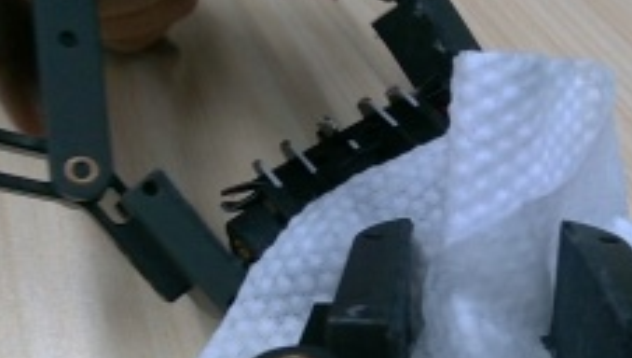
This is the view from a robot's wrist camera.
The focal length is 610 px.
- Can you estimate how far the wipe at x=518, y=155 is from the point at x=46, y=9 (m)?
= 0.09
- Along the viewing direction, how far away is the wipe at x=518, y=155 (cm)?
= 9
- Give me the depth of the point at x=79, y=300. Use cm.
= 15
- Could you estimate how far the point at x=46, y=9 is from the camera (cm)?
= 12
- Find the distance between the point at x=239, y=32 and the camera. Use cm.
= 22
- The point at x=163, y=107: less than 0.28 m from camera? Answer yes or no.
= Yes
